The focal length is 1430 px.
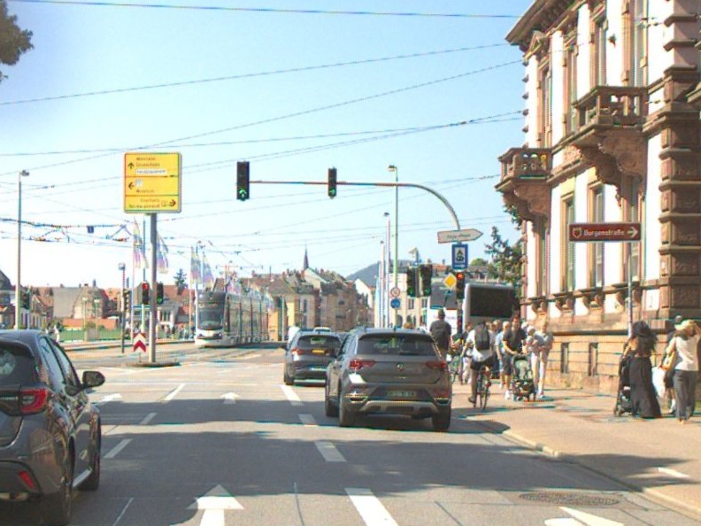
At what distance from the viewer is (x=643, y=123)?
31.1 meters

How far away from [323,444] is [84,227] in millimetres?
42997

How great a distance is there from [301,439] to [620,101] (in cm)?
1613

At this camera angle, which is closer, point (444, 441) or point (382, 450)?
point (382, 450)

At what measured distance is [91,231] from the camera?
60.6 m

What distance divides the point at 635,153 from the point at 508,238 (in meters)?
18.2

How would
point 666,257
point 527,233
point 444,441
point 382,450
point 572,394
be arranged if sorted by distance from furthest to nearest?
1. point 527,233
2. point 572,394
3. point 666,257
4. point 444,441
5. point 382,450

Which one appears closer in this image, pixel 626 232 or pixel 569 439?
pixel 569 439

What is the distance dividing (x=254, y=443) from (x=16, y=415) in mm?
9182

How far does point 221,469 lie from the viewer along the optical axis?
15.1 m

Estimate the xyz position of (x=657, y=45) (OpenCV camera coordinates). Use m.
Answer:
(6.42, -4.35, 30.85)

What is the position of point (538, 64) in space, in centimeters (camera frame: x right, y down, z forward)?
(547, -552, 4260)

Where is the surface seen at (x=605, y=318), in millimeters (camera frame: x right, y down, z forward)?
(6019, 1256, 34423)

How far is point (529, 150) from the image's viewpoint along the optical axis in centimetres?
4085

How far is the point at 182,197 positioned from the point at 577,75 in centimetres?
2291

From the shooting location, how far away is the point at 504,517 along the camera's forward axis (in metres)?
11.7

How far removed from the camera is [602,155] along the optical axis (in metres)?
33.0

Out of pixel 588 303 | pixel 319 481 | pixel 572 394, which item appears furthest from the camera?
pixel 588 303

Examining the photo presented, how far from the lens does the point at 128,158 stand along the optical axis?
56878 millimetres

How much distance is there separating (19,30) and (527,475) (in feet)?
46.7

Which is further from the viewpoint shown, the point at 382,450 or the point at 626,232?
the point at 626,232

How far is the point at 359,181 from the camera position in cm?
4452

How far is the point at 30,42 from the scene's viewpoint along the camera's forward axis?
26.9m
